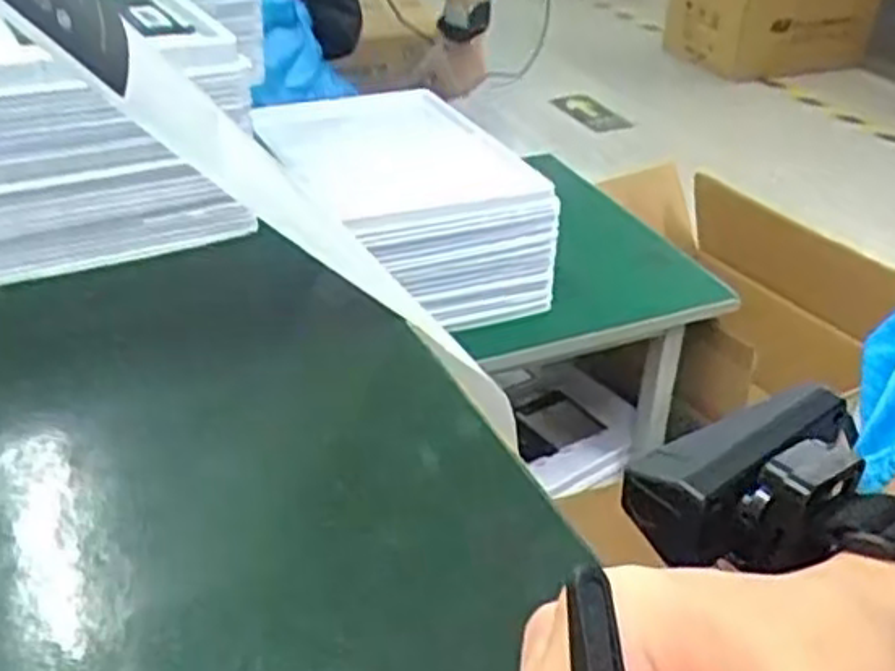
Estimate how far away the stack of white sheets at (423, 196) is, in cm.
97.0
